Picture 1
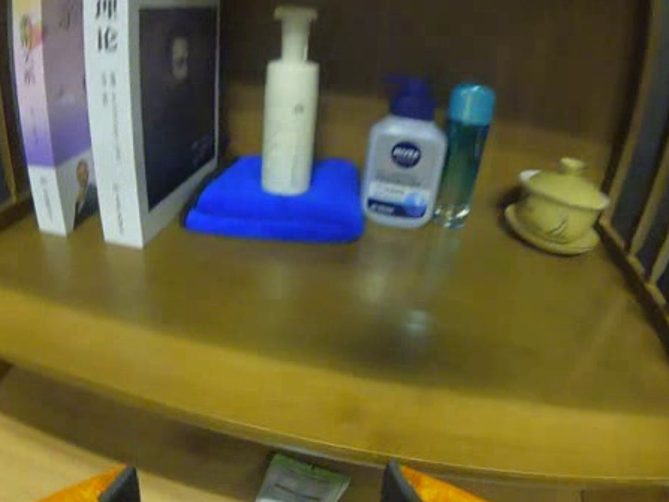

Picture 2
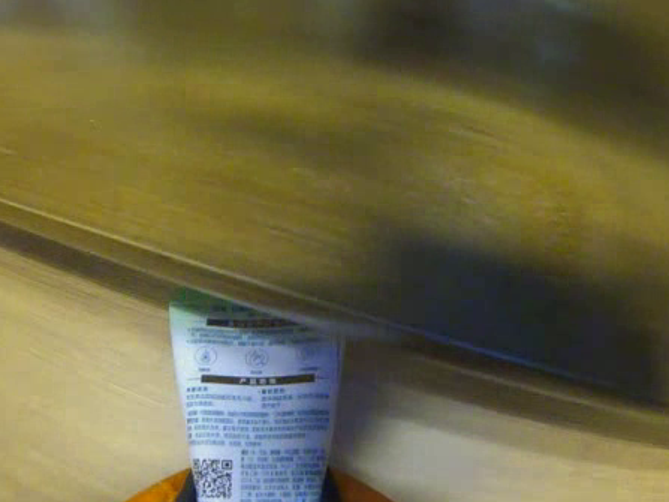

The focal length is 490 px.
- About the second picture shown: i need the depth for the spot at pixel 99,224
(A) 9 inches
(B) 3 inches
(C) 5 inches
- B
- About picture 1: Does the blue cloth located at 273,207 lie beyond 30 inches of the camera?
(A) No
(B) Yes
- A
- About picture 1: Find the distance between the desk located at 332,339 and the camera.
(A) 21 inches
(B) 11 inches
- B
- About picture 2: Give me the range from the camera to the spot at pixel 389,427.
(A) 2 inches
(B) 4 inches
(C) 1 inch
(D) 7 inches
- D
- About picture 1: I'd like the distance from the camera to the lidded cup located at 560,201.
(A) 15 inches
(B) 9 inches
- A
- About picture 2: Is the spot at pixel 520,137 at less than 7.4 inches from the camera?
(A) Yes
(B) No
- A
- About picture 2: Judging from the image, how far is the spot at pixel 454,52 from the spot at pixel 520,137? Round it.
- 1 inch
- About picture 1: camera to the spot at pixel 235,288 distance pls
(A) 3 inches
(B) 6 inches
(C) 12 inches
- C
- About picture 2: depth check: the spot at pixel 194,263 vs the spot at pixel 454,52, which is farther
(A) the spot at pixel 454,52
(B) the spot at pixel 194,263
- A
